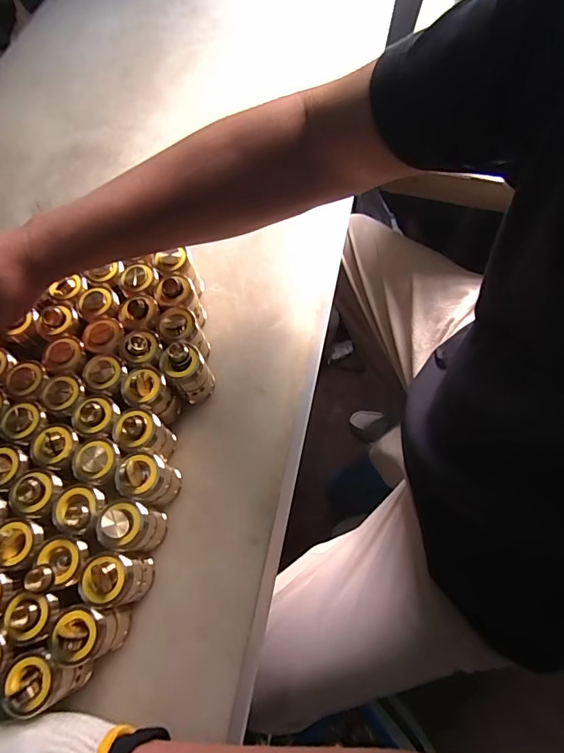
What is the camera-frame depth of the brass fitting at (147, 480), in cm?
37.3
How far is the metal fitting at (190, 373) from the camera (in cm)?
41.0
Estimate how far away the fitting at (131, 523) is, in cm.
36.1
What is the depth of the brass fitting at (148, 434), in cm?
39.4
